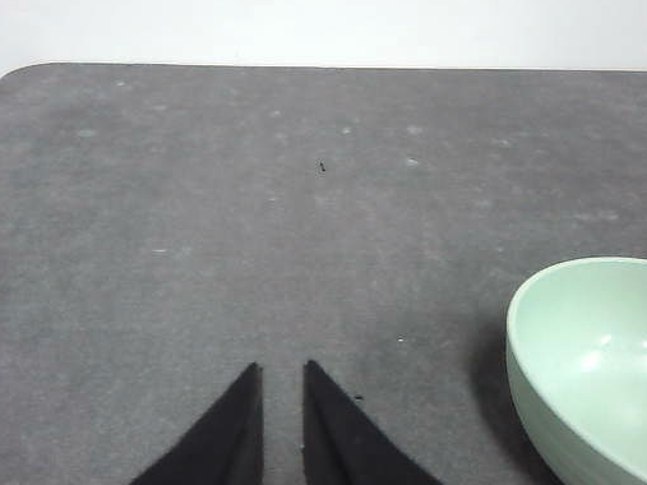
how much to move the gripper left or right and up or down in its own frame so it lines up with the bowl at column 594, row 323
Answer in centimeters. right 14.6 cm, down 6.3 cm
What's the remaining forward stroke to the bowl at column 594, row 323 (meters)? 0.141 m
